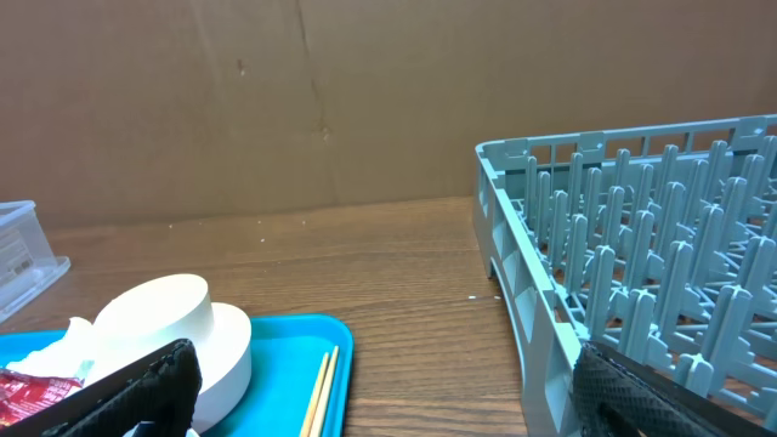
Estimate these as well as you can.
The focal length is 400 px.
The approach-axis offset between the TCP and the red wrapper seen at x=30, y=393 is 15.4 cm.
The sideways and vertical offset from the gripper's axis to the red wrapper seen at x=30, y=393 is 28.6 cm left and 18.9 cm down.
